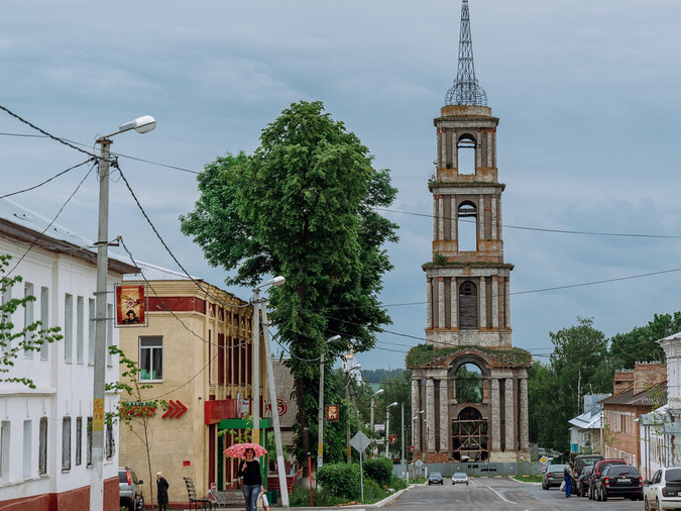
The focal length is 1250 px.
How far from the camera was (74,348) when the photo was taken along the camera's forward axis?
3736 centimetres

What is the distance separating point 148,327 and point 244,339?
1368 cm

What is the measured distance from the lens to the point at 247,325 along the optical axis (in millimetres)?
65063

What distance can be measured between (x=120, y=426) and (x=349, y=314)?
499 inches

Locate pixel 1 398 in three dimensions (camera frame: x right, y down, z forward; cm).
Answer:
(-839, 353, 3157)

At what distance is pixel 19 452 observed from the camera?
32863 millimetres

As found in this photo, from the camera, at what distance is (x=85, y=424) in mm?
38784

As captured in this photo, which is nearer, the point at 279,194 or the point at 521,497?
the point at 279,194

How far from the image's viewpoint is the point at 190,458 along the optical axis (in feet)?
163

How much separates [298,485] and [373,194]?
15450 mm

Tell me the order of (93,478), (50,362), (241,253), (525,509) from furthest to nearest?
(241,253) > (525,509) > (50,362) > (93,478)

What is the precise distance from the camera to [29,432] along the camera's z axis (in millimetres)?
33921

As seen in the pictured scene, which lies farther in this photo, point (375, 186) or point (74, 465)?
point (375, 186)

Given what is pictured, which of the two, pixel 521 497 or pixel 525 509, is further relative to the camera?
pixel 521 497

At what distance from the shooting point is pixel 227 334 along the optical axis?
59.2 metres

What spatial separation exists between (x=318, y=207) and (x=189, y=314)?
22.0 feet

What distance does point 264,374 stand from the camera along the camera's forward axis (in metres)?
71.3

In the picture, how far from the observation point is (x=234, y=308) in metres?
61.4

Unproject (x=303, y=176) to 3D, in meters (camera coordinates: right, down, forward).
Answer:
(-1.52, -3.24, 51.05)

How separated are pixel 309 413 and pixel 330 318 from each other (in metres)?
4.30

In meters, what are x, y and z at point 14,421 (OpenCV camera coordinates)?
(-8.32, 4.24, 32.58)

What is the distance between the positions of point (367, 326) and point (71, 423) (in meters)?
22.0

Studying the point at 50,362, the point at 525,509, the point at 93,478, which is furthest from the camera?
the point at 525,509
